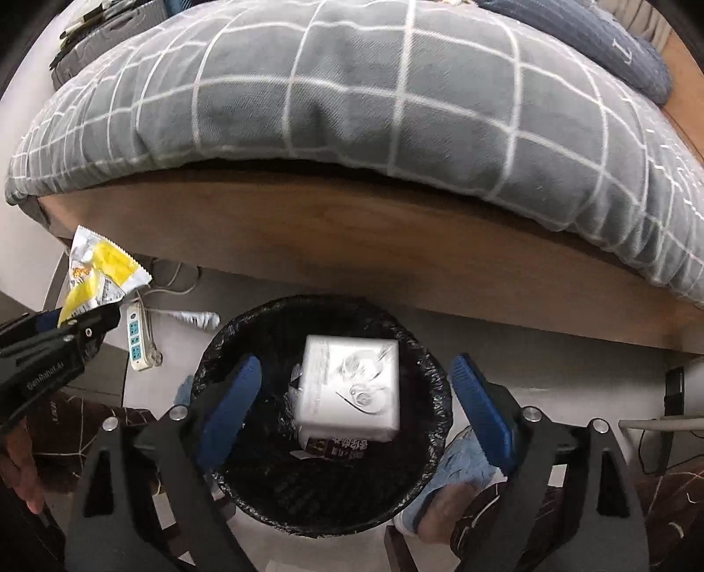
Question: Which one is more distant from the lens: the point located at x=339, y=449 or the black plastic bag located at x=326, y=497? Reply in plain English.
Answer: The point located at x=339, y=449 is further.

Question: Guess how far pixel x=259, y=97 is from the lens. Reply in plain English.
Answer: I'd estimate 0.090m.

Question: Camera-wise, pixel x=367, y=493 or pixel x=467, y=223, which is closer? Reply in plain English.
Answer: That's pixel x=467, y=223.

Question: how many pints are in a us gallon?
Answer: there are 8 pints in a us gallon.

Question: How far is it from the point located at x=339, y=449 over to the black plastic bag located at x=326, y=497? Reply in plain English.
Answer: Just about 0.102m.

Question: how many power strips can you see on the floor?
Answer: there's one power strip on the floor.

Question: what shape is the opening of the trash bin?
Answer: round

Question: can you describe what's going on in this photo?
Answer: a gripper is working over a bin beside a bed, with a boxed item in view above the bin's liner. another gripper on the left is holding a shiny packet. there's a power strip on the floor and someone's foot is visible near the bin.

